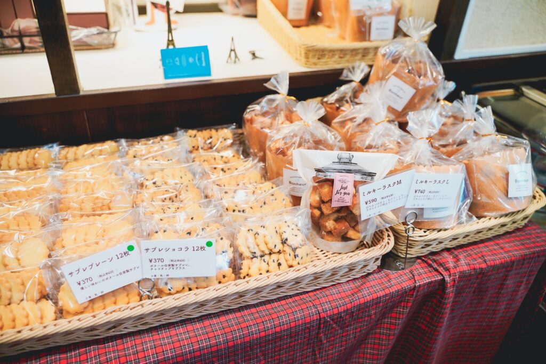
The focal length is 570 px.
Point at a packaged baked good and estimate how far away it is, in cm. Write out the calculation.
Location: (434, 167)
Endpoints: (416, 111), (451, 226)
Size in the image = √((451 − 416)² + (226 − 111)²) = 120 px
Physical size ≈ 17.8 cm
Distance = focal length × physical size / size in the image = 570 × 17.8 / 120 = 84.5 cm
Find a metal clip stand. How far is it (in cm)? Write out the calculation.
Location: (394, 258)
Endpoints: (393, 271), (415, 211)
Size in the image = √((415 − 393)² + (271 − 211)²) = 64 px
Physical size ≈ 9.3 cm
Distance = focal length × physical size / size in the image = 570 × 9.3 / 64 = 82.8 cm
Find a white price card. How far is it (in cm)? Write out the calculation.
Location: (103, 272)
Endpoints: (68, 285), (139, 257)
Size in the image = √((139 − 68)² + (285 − 257)²) = 76 px
Physical size ≈ 9.4 cm
Distance = focal length × physical size / size in the image = 570 × 9.4 / 76 = 70.5 cm
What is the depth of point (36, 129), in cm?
93.4
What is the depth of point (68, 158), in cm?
93.5
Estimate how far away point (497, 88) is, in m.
1.119
